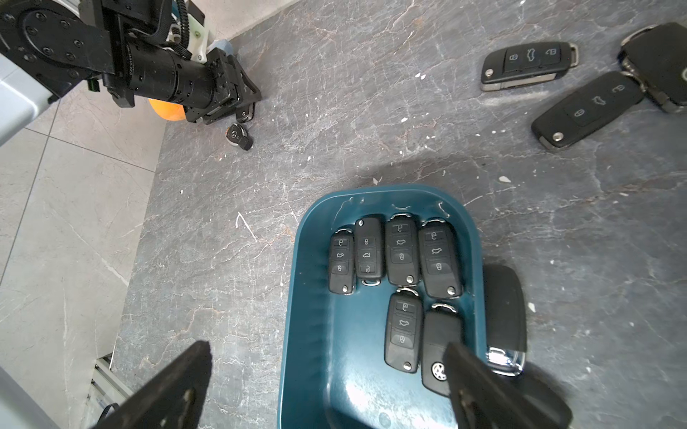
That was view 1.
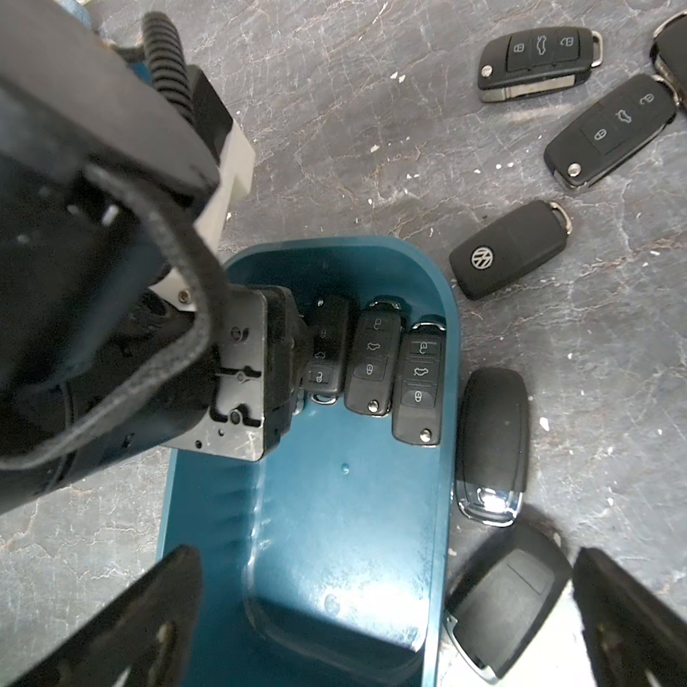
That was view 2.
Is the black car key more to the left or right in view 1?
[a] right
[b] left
a
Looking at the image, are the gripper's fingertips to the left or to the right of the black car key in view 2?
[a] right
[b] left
b
